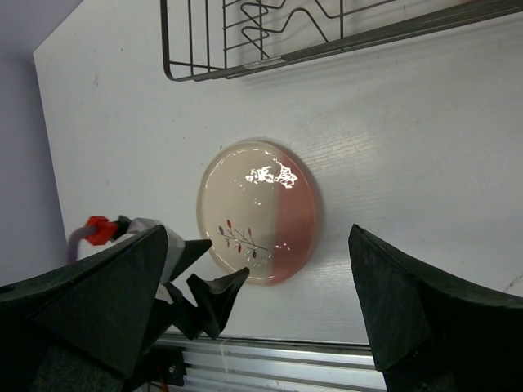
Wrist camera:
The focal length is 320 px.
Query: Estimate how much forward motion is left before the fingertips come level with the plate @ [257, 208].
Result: The plate @ [257, 208] is 20.4 centimetres ahead.
